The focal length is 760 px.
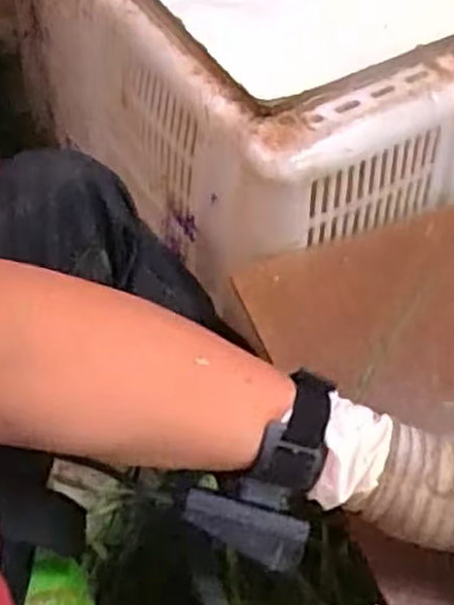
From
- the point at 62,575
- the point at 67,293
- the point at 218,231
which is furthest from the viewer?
the point at 218,231

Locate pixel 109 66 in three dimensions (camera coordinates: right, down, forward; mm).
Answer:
(-112, -222, 689)

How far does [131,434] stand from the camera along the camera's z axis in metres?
0.391

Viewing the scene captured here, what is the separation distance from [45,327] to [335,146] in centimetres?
28.0

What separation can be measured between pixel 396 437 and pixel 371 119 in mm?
249

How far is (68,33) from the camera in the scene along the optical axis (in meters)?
0.762

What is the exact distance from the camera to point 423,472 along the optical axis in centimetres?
40.7

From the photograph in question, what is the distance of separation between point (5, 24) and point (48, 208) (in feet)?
2.317

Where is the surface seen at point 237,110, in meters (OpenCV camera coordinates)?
(0.008, -0.145, 0.560)

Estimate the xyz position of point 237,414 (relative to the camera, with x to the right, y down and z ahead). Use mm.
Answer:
(5, 55, 399)

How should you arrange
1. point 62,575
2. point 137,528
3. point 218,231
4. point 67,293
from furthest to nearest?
1. point 137,528
2. point 218,231
3. point 62,575
4. point 67,293

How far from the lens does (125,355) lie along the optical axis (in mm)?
378

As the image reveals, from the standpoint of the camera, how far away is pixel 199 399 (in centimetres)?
39.3

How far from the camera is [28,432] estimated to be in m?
0.381

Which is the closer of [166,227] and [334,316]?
[334,316]

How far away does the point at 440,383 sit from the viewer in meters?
0.536

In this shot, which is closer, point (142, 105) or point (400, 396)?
point (400, 396)

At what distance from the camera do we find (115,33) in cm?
66.0

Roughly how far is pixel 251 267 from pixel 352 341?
0.097m

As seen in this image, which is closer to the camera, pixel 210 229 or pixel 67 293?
pixel 67 293

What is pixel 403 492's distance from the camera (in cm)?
40.6

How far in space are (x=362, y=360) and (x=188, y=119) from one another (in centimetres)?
23.1

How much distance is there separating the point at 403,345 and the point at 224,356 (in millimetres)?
188
